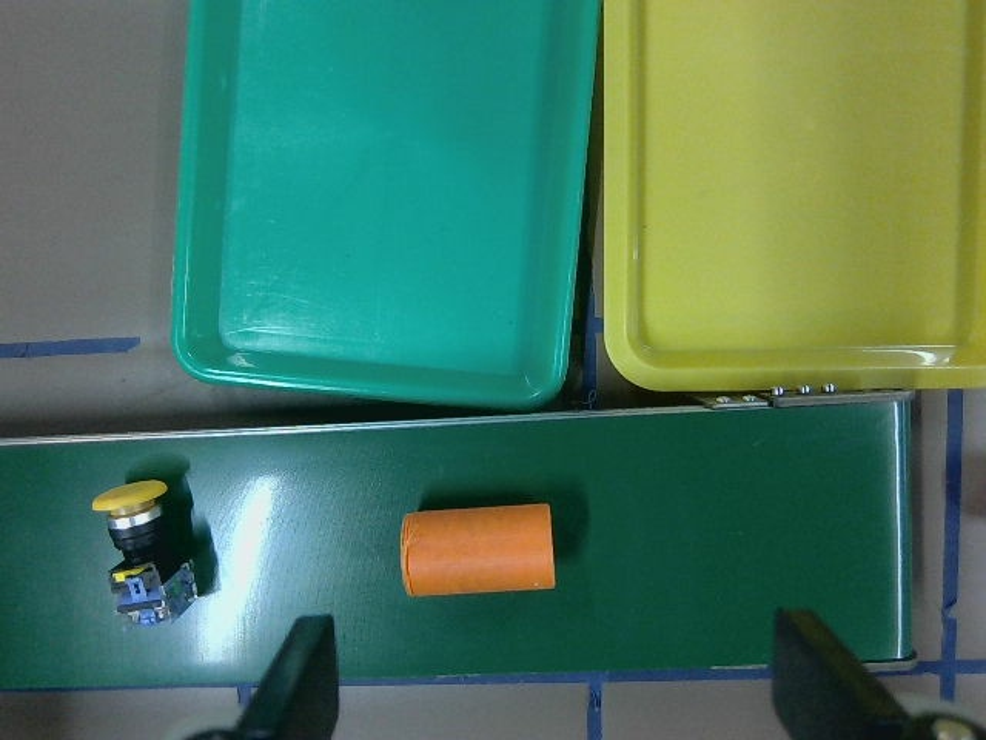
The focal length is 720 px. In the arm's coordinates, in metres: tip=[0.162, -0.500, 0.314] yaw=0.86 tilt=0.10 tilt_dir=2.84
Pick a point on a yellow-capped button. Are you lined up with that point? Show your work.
Yellow-capped button: pixel (134, 497)
Going straight down, the gripper lands at: (537, 463)
Gap right in the picture ≈ -0.224 m
Gap up in the picture ≈ -0.012 m
Picture right, in the arm's axes = (cos(yaw), sin(yaw)) = (cos(0.86), sin(0.86)) = (0.652, 0.758)
Picture up, in the arm's axes = (-sin(yaw), cos(yaw)) = (-0.758, 0.652)
Move = gap right × picture right + gap up × picture up = -0.224 × (0.652, 0.758) + (-0.012) × (-0.758, 0.652) = (-0.137, -0.178) m
Goal = tip + move = (0.162, -0.500) + (-0.137, -0.178) = (0.025, -0.678) m
Distance to move = √((-0.137)² + (-0.178)²) = 0.225 m
Lined up (within 0.02 m)? 0.225 ≥ 0.02, so no
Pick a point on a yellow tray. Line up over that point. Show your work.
Yellow tray: pixel (792, 161)
Going straight down, the gripper lands at: (537, 463)
Gap right in the picture ≈ 0.167 m
Gap up in the picture ≈ 0.180 m
Picture right, in the arm's axes = (cos(yaw), sin(yaw)) = (cos(0.86), sin(0.86)) = (0.652, 0.758)
Picture up, in the arm's axes = (-sin(yaw), cos(yaw)) = (-0.758, 0.652)
Move = gap right × picture right + gap up × picture up = 0.167 × (0.652, 0.758) + 0.180 × (-0.758, 0.652) = (-0.028, 0.244) m
Goal = tip + move = (0.162, -0.500) + (-0.028, 0.244) = (0.134, -0.256) m
Distance to move = √((-0.028)² + 0.244²) = 0.246 m
Lined up already (within 0.02 m)? 0.246 ≥ 0.02, so no
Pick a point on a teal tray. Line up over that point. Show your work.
Teal tray: pixel (385, 153)
Going straight down, the gripper lands at: (537, 463)
Gap right in the picture ≈ -0.092 m
Gap up in the picture ≈ 0.194 m
Picture right, in the arm's axes = (cos(yaw), sin(yaw)) = (cos(0.86), sin(0.86)) = (0.652, 0.758)
Picture up, in the arm's axes = (-sin(yaw), cos(yaw)) = (-0.758, 0.652)
Move = gap right × picture right + gap up × picture up = -0.092 × (0.652, 0.758) + 0.194 × (-0.758, 0.652) = (-0.207, 0.057) m
Goal = tip + move = (0.162, -0.500) + (-0.207, 0.057) = (-0.045, -0.443) m
Distance to move = √((-0.207)² + 0.057²) = 0.215 m
Lined up already (within 0.02 m)? 0.215 ≥ 0.02, so no
